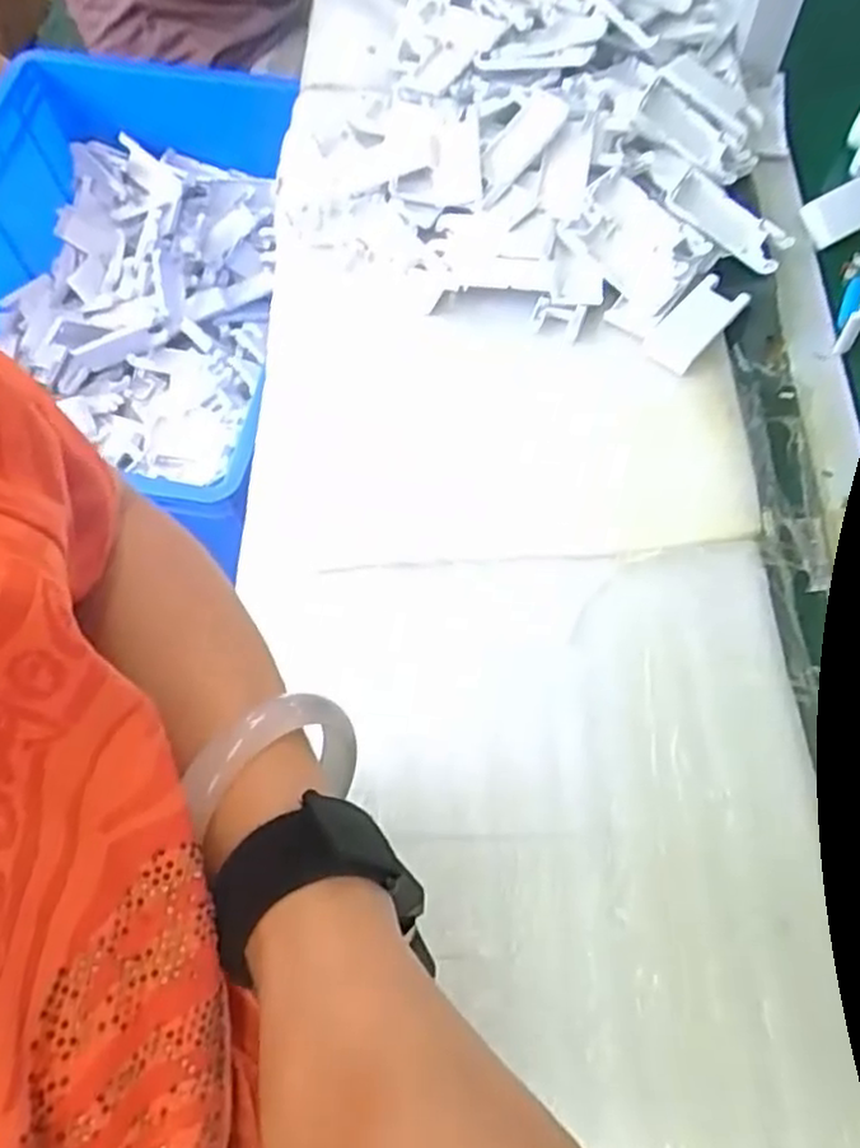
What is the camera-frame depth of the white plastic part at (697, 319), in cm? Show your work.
Opposite edges: (744, 292), (670, 372)
True size across the line of sight: about 8.4 cm
Apparent size = sqrt((744 - 670)^2 + (372 - 292)^2) = 109 px
Focal length: about 790 px
Distance = focal length * true size / apparent size = 790 * 8.4 / 109 = 60.9 cm
